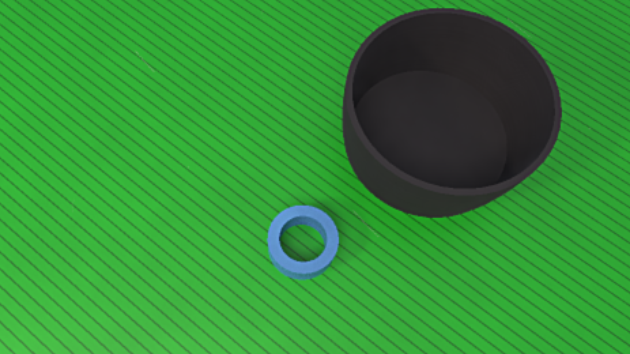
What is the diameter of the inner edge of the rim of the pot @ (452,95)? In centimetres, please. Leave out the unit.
13.0
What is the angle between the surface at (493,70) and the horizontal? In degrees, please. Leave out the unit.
83
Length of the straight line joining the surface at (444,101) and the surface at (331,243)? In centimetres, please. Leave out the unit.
15.1
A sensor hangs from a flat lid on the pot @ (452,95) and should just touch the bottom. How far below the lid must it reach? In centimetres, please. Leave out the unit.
5.9
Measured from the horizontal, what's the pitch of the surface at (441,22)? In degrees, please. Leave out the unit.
88
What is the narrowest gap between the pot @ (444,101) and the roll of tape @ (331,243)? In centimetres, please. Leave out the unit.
3.7
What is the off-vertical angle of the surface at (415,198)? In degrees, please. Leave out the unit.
4
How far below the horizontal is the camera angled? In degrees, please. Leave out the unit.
66
